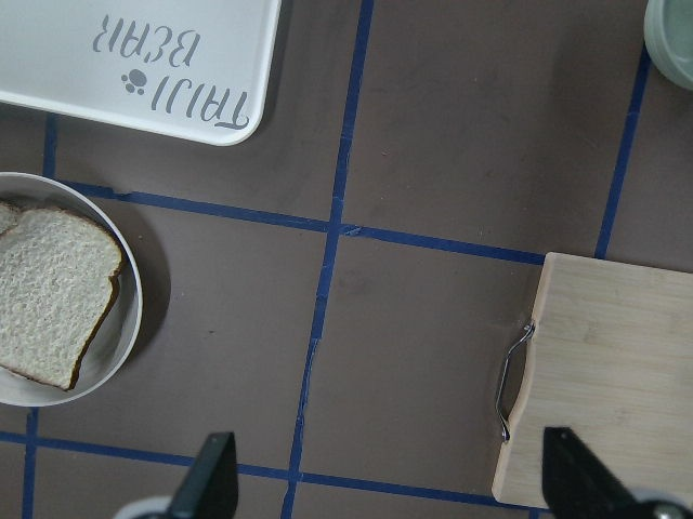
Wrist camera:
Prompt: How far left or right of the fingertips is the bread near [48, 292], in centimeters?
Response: left by 25.5 centimeters

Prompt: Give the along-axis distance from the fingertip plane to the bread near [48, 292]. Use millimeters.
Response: approximately 245 millimeters

